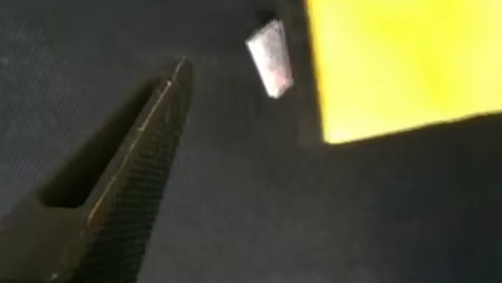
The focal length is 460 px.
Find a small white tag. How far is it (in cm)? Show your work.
Position in the image: (270, 57)
Edge pixels: (261, 27), (287, 88)
Span in pixels = √((287 - 261)² + (88 - 27)²) = 66 px
True span ≈ 2.5 cm
Depth = focal length × true span / span in pixels = 460 × 2.5 / 66 = 17.4 cm
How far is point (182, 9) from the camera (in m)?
0.156
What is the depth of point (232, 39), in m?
0.163
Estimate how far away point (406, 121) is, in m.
0.177
